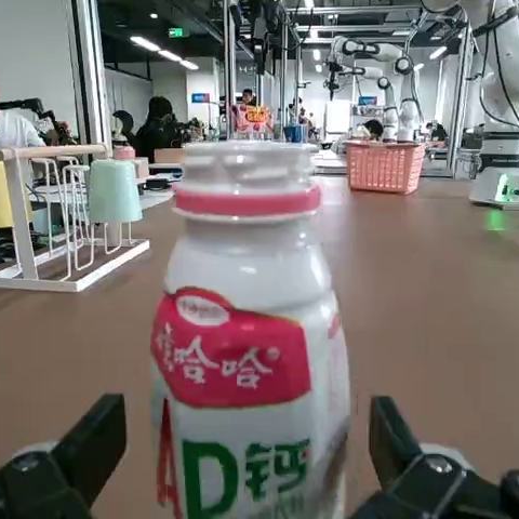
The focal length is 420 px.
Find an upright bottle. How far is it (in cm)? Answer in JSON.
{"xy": [247, 358], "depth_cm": 10.0}
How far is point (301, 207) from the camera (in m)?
0.10
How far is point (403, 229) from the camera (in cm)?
90.7
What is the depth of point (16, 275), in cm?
57.8
